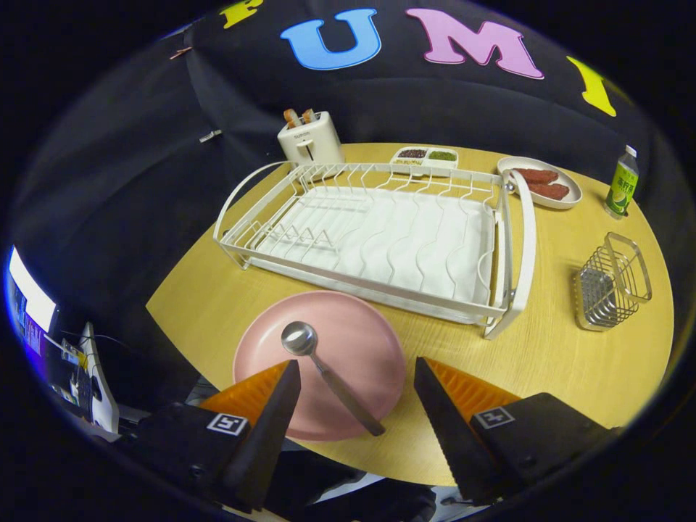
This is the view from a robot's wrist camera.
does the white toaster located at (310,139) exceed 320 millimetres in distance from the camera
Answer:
Yes
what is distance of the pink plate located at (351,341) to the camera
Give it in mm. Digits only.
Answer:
240
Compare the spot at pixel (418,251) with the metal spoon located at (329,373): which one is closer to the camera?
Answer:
metal spoon located at (329,373)
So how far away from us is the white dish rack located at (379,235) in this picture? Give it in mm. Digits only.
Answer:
344
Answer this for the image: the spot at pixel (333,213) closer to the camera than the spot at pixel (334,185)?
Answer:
Yes
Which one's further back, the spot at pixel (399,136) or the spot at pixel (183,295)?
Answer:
spot at pixel (399,136)
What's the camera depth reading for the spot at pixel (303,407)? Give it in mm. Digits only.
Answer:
196
